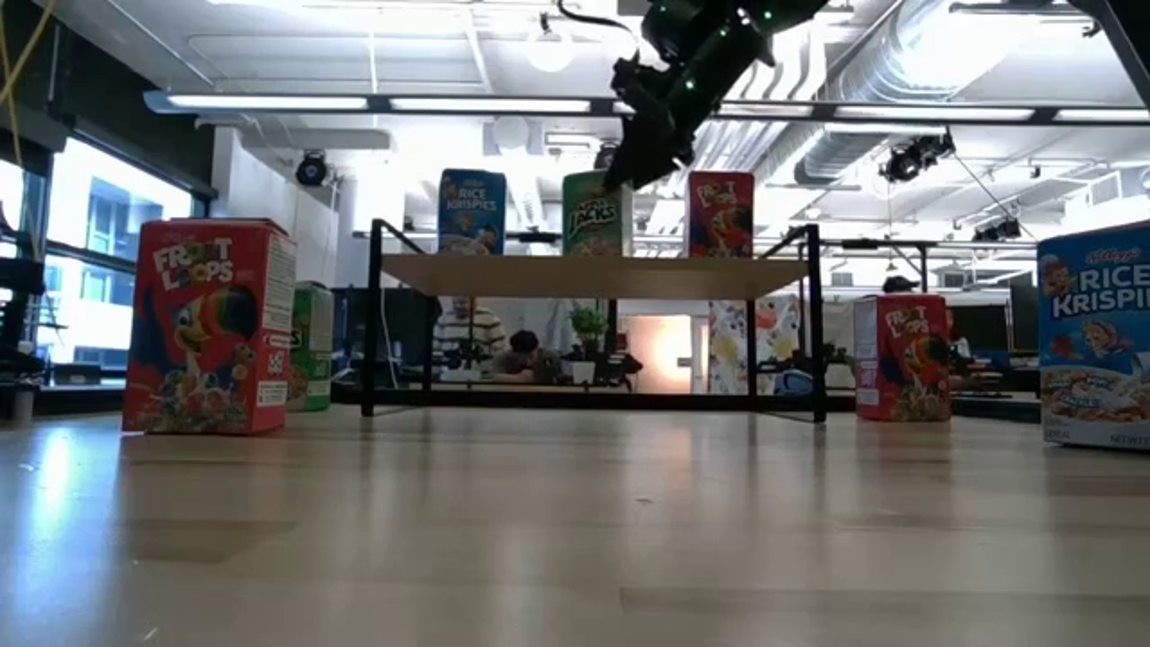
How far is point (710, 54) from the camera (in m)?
0.603
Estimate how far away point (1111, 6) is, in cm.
42.6
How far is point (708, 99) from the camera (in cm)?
61.0
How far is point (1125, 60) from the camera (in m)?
0.438
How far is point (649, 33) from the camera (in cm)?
66.7
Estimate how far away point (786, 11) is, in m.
0.586
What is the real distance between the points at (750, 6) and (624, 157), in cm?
18.8
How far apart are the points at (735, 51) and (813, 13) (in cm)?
8.5
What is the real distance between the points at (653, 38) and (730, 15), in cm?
8.9
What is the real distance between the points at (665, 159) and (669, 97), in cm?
7.9
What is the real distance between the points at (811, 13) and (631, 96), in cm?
20.9
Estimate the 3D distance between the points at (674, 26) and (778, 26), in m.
0.107
